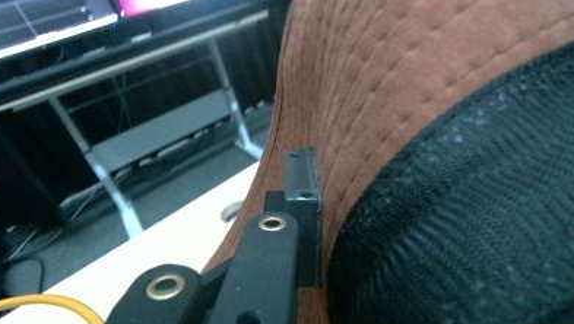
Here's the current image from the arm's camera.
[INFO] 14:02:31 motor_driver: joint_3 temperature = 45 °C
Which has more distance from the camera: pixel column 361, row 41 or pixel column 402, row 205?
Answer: pixel column 361, row 41
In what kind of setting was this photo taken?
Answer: It appears to be an indoor workspace, with a pale work surface in front and a metal-legged desk behind.
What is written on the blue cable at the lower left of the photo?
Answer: The cable is yellow, with no visible writing.
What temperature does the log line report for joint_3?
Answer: The log line reports a temperature of 45 °C for joint_3.
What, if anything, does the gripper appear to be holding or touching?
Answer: The gripper appears to be touching a brown, stitched, fabric-like item.
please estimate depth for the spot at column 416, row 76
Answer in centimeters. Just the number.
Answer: 7
